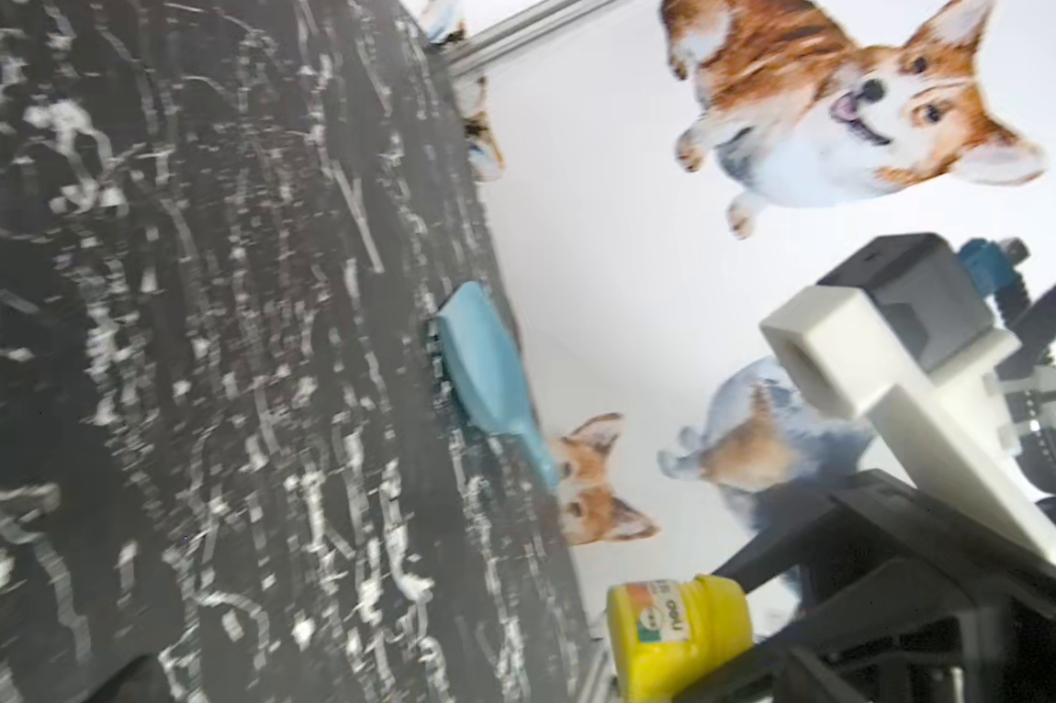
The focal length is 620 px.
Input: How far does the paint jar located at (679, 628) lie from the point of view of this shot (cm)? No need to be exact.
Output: It's about 18cm away.
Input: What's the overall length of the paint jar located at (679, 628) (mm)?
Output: About 42mm.
